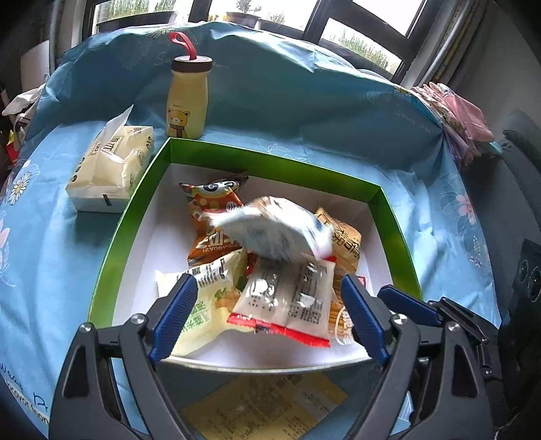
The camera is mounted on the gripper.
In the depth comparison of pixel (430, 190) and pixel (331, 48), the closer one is pixel (430, 190).
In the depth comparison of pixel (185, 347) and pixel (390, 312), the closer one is pixel (390, 312).
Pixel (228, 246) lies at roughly 182 millimetres from the camera.
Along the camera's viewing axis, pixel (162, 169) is 192 millimetres out.
